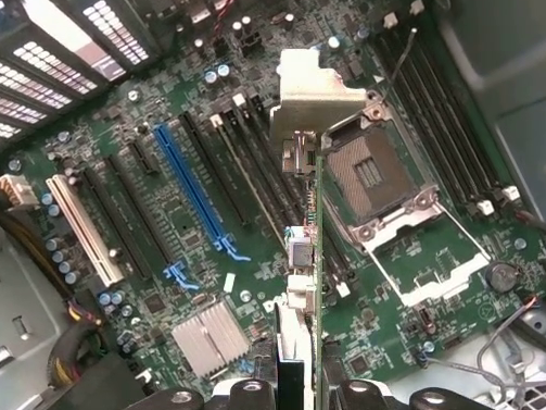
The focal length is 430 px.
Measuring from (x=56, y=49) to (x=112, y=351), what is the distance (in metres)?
0.192

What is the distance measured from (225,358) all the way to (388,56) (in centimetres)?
24.6

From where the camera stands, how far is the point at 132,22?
0.251 m

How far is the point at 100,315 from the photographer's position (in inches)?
11.83

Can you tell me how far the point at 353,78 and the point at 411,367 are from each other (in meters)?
0.216

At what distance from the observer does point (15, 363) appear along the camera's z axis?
23.1cm

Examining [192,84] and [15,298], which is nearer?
[15,298]

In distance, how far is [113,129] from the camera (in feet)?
1.020

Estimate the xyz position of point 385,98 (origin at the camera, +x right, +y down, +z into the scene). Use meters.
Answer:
(0.081, -0.076, 0.310)

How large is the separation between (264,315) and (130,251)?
0.351 feet

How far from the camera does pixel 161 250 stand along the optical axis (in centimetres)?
30.4

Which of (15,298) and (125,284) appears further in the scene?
(125,284)

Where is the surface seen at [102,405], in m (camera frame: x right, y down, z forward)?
(-0.098, 0.115, 0.238)

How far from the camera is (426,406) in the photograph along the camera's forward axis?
0.324 feet

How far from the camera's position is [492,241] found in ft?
1.025

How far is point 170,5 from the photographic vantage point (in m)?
0.288

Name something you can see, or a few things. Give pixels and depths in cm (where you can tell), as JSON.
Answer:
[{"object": "gpu", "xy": [312, 100]}, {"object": "open CPU socket", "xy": [371, 172], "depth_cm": 30.9}]
